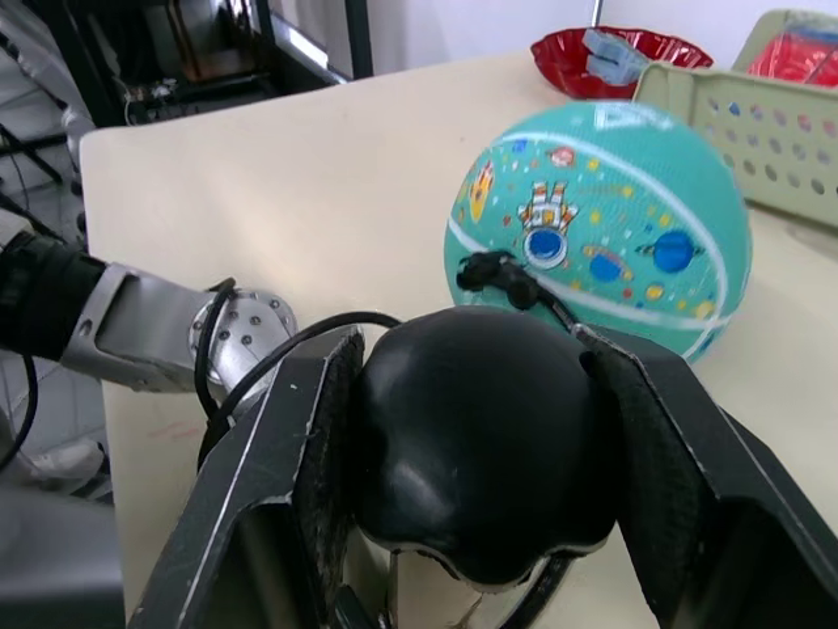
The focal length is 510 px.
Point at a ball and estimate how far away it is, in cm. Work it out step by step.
Location: (609, 199)
Edges: (464, 182), (750, 252)
Size in the image = √((750 - 464)² + (252 - 182)²) = 294 px
Actual size ≈ 14.0 cm
Depth = focal length · actual size / size in the image = 510 · 14.0 / 294 = 24.3 cm
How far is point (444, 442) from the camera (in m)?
0.070
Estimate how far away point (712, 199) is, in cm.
22.3
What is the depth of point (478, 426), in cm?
7.1
